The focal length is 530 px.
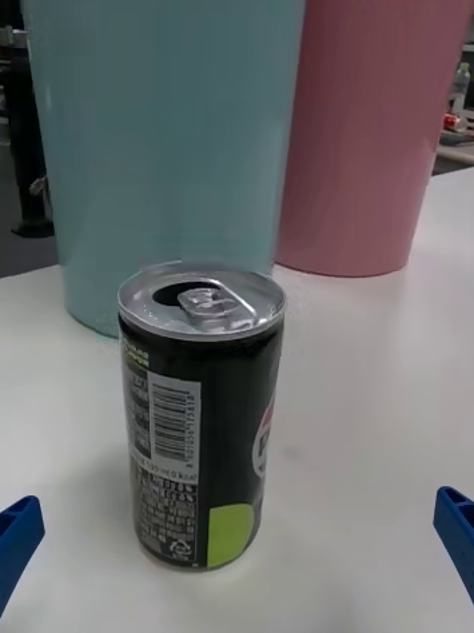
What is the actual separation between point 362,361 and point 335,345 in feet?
0.077

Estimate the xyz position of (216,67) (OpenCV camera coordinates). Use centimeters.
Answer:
(-0.9, -11.9, 26.0)

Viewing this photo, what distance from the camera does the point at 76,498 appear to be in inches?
8.63

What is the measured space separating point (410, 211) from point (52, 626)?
1.282ft

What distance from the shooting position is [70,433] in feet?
0.841

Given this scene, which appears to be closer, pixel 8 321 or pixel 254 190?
pixel 254 190

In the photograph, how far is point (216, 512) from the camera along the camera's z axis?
0.575 feet

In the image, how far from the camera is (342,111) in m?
0.382

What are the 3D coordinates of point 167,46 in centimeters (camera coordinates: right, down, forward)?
(-3.2, -12.3, 25.0)

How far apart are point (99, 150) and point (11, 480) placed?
167 mm

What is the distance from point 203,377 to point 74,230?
0.197 m

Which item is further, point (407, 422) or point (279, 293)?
point (407, 422)

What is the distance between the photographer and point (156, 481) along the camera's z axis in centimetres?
17.2

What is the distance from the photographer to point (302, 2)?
0.288 meters

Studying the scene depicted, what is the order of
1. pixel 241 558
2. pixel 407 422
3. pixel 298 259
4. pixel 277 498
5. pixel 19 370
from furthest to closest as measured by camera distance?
pixel 298 259
pixel 19 370
pixel 407 422
pixel 277 498
pixel 241 558

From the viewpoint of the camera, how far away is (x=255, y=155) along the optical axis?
0.971 ft

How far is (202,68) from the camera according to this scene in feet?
0.846

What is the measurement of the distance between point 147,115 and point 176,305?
142mm

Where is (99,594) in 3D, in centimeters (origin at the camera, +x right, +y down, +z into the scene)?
(-4.9, 9.9, 17.9)

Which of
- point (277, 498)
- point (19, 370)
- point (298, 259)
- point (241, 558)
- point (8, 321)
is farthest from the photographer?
point (298, 259)

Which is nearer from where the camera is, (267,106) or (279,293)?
(279,293)

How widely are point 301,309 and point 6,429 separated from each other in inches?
8.68

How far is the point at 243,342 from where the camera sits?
147 millimetres
